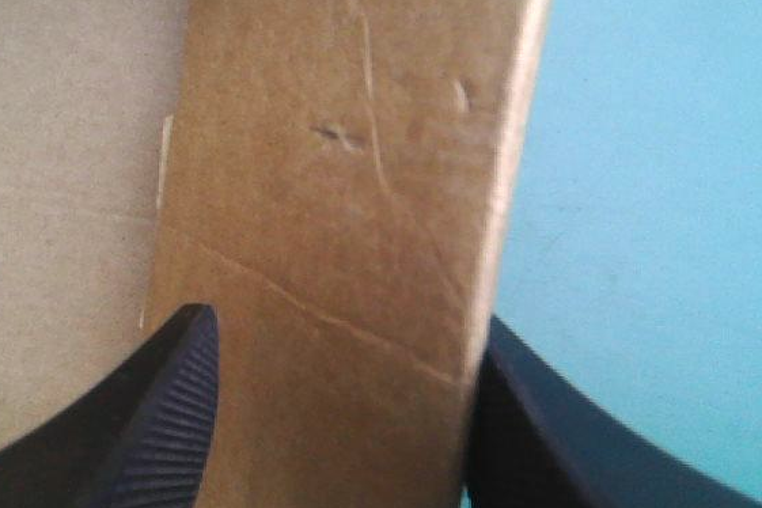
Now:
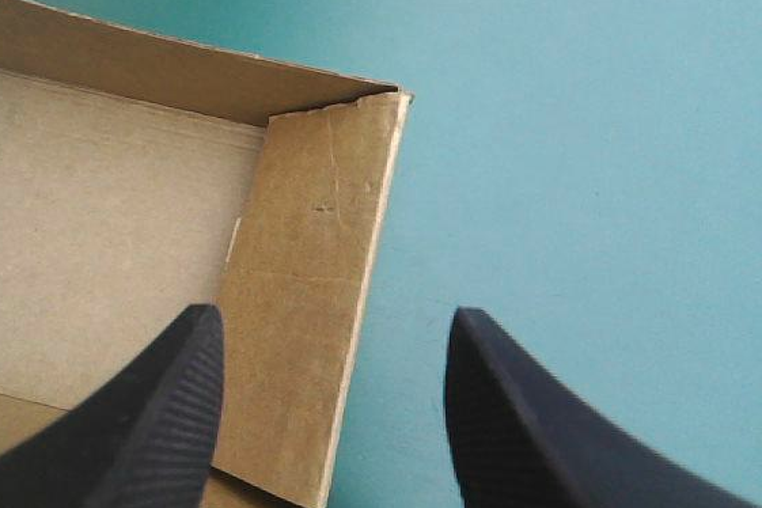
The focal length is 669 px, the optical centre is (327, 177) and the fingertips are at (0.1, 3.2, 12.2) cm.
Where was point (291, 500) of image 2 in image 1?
out of view
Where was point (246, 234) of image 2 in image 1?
[184, 157]
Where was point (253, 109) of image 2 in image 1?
out of view
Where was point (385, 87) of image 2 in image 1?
out of view
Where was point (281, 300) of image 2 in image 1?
[263, 342]
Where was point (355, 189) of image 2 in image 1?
[420, 96]
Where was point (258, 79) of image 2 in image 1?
out of view
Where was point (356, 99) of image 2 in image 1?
out of view
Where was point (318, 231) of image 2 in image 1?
[330, 194]
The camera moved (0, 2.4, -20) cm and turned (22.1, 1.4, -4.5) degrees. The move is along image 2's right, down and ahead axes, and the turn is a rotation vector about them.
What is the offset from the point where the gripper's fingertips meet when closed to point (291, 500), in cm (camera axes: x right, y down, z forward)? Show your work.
In image 1: out of view, so can't triangulate
Estimated depth: about 27.0 cm
Right of the camera = (x - centre x) * depth / focal length = (291 - 327) * 27.0 / 669 = -1.5 cm
Down from the camera = (y - centre y) * depth / focal length = (500 - 177) * 27.0 / 669 = 13.0 cm
Offset = (right, down, depth) - fingertips = (-1.5, 13.0, 27.0) - (0.1, 3.2, 12.2) = (-1.6, 9.8, 14.8) cm
Is that point where the fingertips would close? no
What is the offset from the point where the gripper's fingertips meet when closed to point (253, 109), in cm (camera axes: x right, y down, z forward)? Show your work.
In image 1: out of view, so can't triangulate
Estimated depth: about 37.9 cm
Right of the camera = (x - centre x) * depth / focal length = (253 - 327) * 37.9 / 669 = -4.2 cm
Down from the camera = (y - centre y) * depth / focal length = (109 - 177) * 37.9 / 669 = -3.9 cm
Offset = (right, down, depth) - fingertips = (-4.2, -3.9, 37.9) - (0.1, 3.2, 12.2) = (-4.3, -7.1, 25.7) cm
Is that point where the fingertips would close? no
